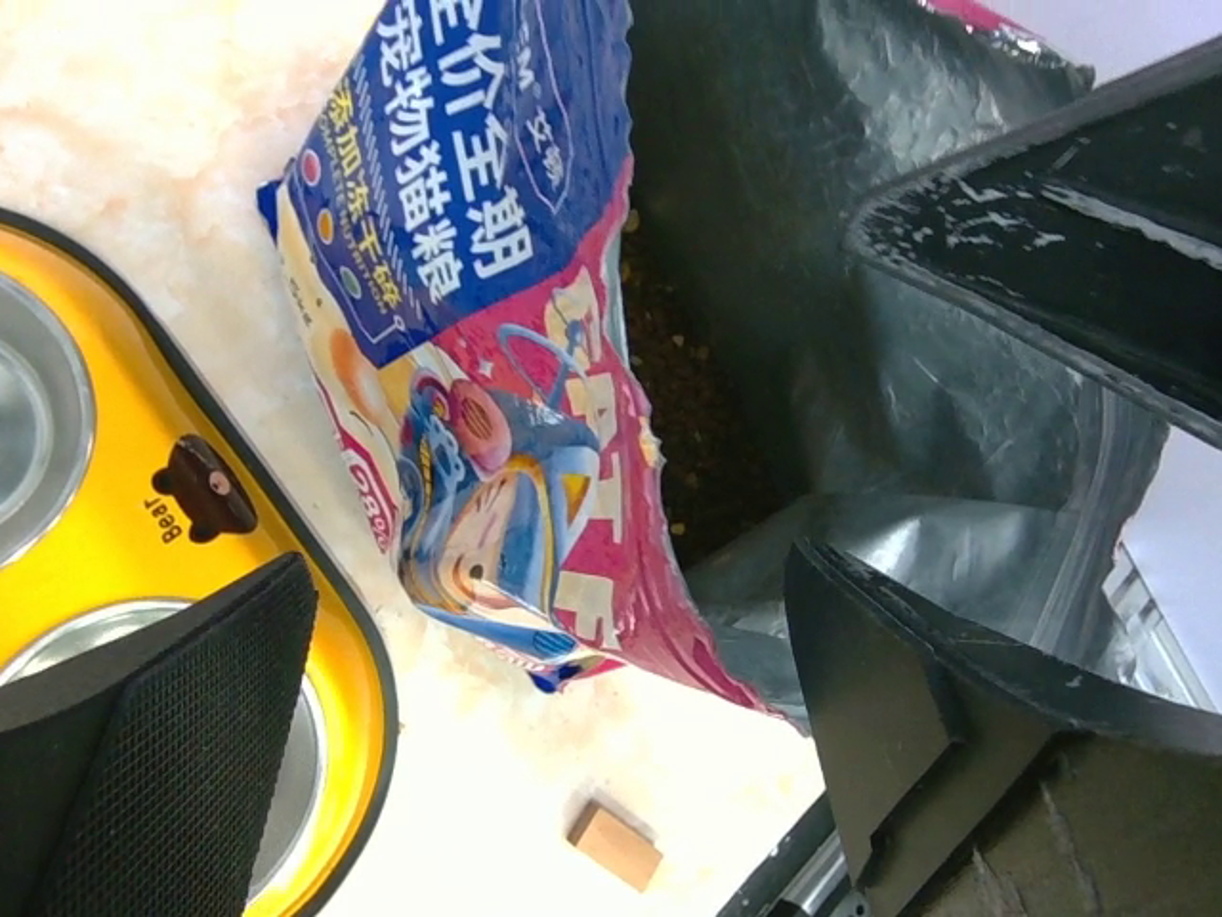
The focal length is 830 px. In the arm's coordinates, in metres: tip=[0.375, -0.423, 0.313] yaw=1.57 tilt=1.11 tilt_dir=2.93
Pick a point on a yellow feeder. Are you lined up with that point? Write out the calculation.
Yellow feeder: pixel (8, 491)
Going straight down, the gripper lands at: (332, 600)
Error right in the image ~ -0.142 m
Error up in the image ~ 0.043 m
Image right, in the arm's axes = (cos(yaw), sin(yaw)) = (cos(1.57), sin(1.57)) = (0.001, 1.000)
Image up, in the arm's axes = (-sin(yaw), cos(yaw)) = (-1.000, 0.001)
Move = error right * image right + error up * image up = -0.142 * (0.001, 1.000) + 0.043 * (-1.000, 0.001) = (-0.043, -0.142) m
New position = tip + move = (0.375, -0.423) + (-0.043, -0.142) = (0.332, -0.565) m
Distance to move = sqrt((-0.043)**2 + (-0.142)**2) = 0.148 m
Lined up (within 0.02 m)? 0.148 >= 0.02, so no
